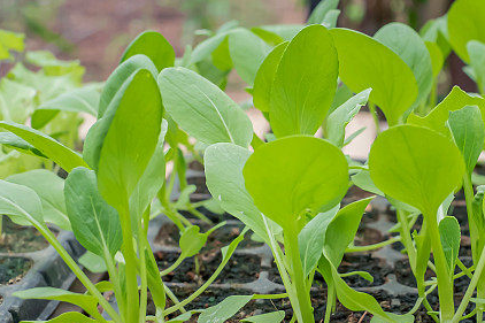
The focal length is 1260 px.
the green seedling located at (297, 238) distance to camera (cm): 35.3
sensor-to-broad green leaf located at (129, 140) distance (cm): 32.9
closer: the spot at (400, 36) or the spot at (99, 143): spot at (99, 143)
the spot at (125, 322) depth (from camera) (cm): 36.3
